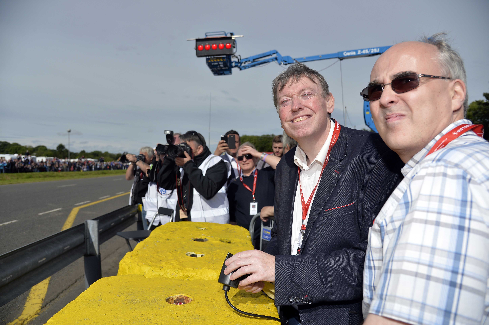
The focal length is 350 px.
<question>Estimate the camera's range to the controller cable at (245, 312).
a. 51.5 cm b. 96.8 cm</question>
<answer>b.</answer>
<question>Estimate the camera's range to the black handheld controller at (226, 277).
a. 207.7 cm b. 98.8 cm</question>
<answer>b.</answer>
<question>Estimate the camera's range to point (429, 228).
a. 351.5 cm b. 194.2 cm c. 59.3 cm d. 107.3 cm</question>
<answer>c.</answer>
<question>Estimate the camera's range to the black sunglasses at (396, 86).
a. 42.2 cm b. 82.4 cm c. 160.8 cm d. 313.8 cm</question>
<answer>b.</answer>
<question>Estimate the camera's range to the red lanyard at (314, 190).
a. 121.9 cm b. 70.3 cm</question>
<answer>a.</answer>
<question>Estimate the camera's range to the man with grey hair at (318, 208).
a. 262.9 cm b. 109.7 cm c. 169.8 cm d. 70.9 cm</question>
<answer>b.</answer>
